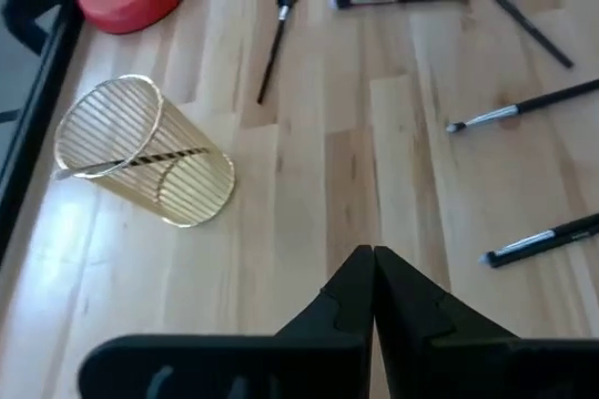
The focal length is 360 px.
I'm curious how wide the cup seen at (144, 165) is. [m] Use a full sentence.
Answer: Width-wise, the cup seen at (144, 165) comes in at 0.075 metres.
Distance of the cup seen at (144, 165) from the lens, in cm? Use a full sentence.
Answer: Looking through the camera, the cup seen at (144, 165) is about 23.0 centimetres away.
